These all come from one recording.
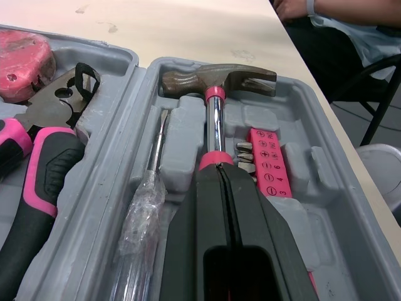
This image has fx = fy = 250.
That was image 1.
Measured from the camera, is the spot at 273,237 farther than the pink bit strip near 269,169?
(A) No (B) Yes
(A) No
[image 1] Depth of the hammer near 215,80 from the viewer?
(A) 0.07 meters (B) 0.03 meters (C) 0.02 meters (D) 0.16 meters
(D) 0.16 meters
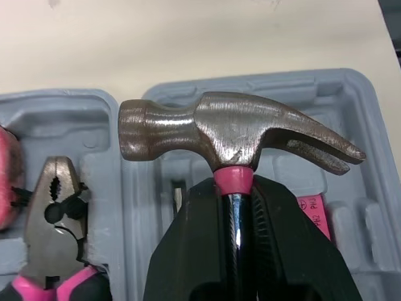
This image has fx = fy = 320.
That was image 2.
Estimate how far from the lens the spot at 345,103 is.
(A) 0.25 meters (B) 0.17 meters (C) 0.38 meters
(B) 0.17 meters
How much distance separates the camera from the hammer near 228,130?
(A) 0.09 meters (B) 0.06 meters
(A) 0.09 meters
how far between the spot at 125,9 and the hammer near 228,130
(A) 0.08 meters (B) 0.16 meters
(B) 0.16 meters
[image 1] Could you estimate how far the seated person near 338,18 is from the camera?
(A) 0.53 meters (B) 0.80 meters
(B) 0.80 meters
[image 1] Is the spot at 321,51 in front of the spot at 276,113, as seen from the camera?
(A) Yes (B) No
(B) No
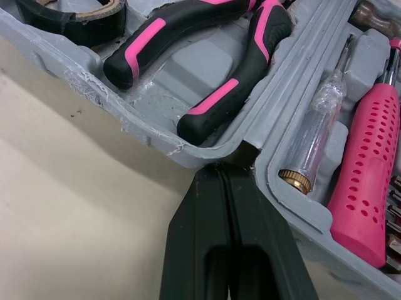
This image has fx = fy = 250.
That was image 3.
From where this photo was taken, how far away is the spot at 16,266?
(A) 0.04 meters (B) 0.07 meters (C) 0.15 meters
(B) 0.07 meters
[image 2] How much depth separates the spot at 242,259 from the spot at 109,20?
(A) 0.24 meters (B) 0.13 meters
(B) 0.13 meters
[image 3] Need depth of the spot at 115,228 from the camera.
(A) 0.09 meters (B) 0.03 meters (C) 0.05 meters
(A) 0.09 meters
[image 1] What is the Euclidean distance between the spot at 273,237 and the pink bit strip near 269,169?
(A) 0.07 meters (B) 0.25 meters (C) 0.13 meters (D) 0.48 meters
(A) 0.07 meters
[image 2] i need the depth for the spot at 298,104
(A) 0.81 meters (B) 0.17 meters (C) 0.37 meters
(B) 0.17 meters
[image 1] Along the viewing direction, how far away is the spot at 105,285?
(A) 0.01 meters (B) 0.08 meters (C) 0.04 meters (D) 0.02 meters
(B) 0.08 meters
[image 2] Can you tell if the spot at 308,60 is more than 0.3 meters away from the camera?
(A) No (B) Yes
(A) No
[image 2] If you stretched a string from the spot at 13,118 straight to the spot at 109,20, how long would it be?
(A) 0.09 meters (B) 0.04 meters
(A) 0.09 meters
